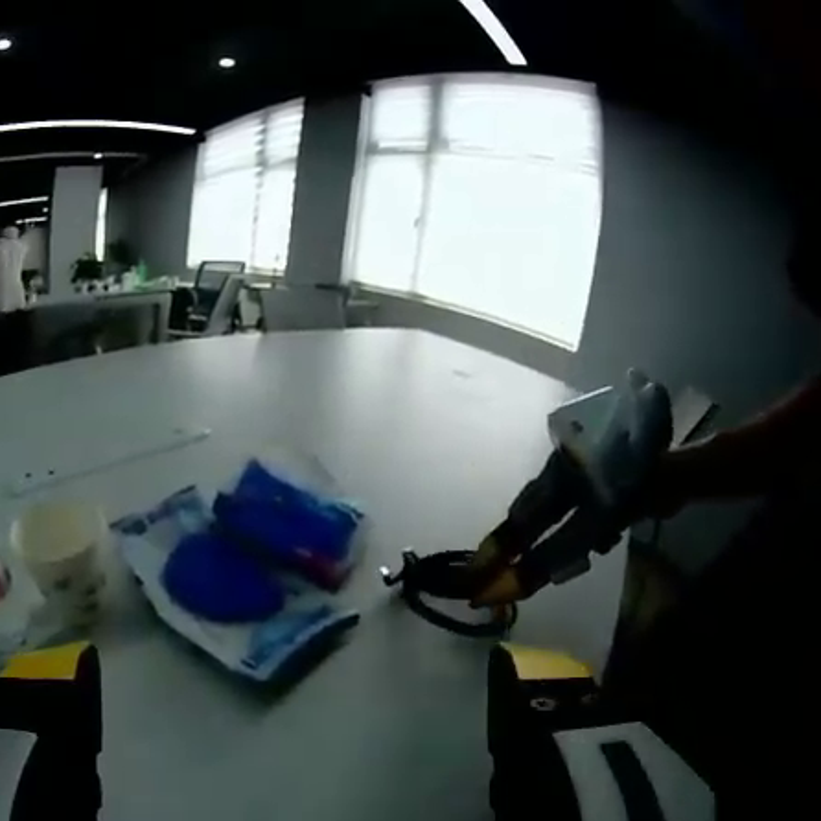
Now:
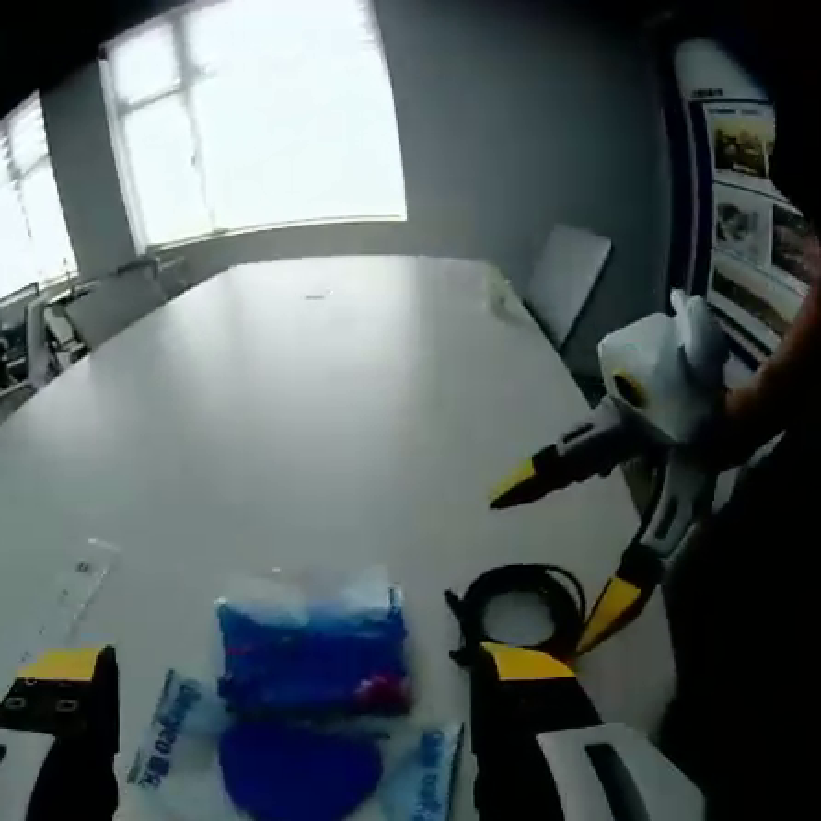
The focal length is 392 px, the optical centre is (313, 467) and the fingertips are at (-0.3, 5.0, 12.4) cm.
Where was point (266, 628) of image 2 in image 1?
[271, 479]
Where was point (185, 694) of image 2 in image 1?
[189, 502]
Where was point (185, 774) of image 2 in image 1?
[150, 541]
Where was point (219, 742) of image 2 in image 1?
[187, 539]
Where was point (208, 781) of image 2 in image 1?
[160, 553]
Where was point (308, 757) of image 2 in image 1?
[236, 573]
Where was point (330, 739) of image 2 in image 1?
[259, 575]
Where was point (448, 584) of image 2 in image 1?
[414, 548]
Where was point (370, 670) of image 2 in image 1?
[317, 544]
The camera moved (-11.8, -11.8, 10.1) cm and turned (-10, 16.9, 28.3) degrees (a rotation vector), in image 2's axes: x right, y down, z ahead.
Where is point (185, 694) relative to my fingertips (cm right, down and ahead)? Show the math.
Match in image 1: (189, 502)
Lens distortion: too large to triangulate
Estimated depth ≈ 26.4 cm
Right of the camera ≈ -10.3 cm
Down from the camera ≈ 18.2 cm
From the fingertips = (right, down, depth) - fingertips = (-10.3, 18.2, 26.4) - (-0.3, 5.0, 12.4) = (-10.0, 13.2, 14.0) cm
Between the fingers? no
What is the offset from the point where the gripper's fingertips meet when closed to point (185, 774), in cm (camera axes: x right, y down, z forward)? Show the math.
Match in image 1: (150, 541)
Lens distortion: too large to triangulate
Estimated depth ≈ 21.1 cm
Right of the camera ≈ -9.4 cm
Down from the camera ≈ 22.6 cm
From the fingertips = (right, down, depth) - fingertips = (-9.4, 22.6, 21.1) - (-0.3, 5.0, 12.4) = (-9.1, 17.6, 8.7) cm
Between the fingers? no
